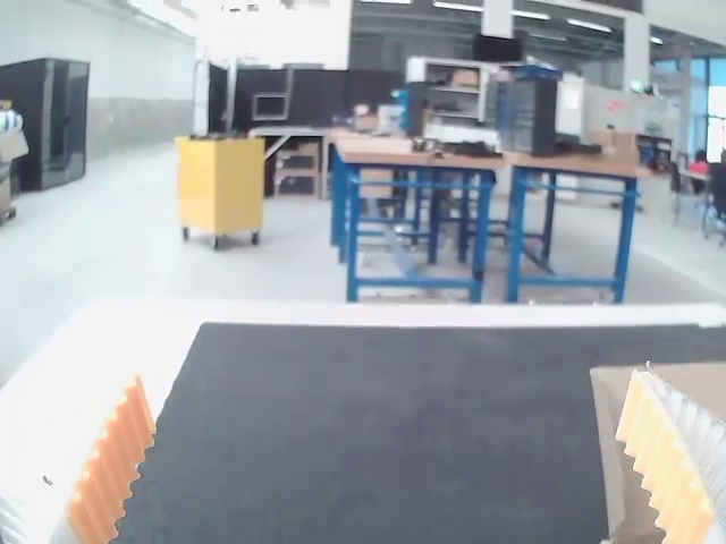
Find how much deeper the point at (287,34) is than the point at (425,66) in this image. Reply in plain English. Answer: The additional distance from the camera to the point at (287,34), beyond the point at (425,66), is 2.46 m.
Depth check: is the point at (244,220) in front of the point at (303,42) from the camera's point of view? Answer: Yep
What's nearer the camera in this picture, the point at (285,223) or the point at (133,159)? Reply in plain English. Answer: Depth-wise, of the point at (285,223) and the point at (133,159), the nearer is the point at (285,223).
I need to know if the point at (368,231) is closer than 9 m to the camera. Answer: Yep
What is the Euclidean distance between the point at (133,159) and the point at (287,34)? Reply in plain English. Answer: Taking depth into account, the point at (133,159) and the point at (287,34) are 2.97 m apart.
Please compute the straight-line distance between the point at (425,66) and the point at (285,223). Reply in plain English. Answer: A straight line from the point at (425,66) to the point at (285,223) would be 2.03 m long.
